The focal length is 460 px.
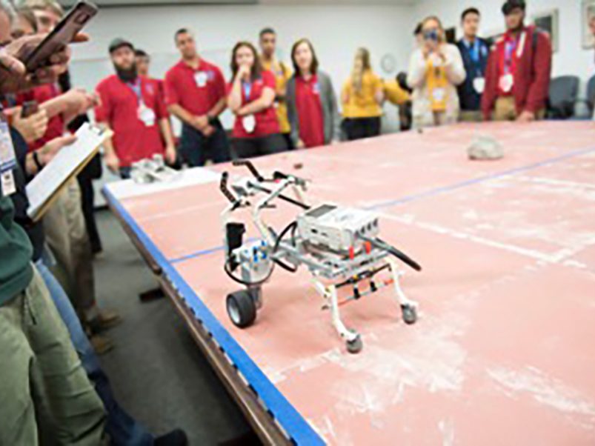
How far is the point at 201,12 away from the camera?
20.6ft

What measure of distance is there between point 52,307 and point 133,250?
304cm

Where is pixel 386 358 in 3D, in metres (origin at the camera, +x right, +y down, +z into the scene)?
(0.15, 0.22, 0.75)

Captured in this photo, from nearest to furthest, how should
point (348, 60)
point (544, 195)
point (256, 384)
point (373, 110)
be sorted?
point (256, 384) → point (544, 195) → point (373, 110) → point (348, 60)

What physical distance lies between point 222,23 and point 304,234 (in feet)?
20.8

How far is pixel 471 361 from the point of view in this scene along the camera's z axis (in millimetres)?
722

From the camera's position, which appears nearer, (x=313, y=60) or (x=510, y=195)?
(x=510, y=195)

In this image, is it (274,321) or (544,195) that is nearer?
(274,321)

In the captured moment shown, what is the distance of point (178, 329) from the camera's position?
229cm

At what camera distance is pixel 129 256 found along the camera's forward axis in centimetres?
369

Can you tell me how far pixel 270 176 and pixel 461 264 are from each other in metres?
0.51

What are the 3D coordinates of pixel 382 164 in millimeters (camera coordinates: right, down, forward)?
(459, -317, 2478)

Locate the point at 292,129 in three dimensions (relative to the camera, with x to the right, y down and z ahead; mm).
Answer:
(-45, -814, 4013)

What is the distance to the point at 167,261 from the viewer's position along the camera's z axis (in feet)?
4.50

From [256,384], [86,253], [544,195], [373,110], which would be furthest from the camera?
[373,110]

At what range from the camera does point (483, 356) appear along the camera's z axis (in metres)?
0.73

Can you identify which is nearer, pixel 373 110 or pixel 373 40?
pixel 373 110

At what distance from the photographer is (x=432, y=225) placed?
140 cm

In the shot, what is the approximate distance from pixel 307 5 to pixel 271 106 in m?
4.24

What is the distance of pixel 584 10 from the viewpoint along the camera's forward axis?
5.65 metres

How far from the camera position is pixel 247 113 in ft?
11.2

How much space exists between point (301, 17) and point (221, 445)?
6.73 meters

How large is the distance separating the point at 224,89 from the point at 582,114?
4736 millimetres
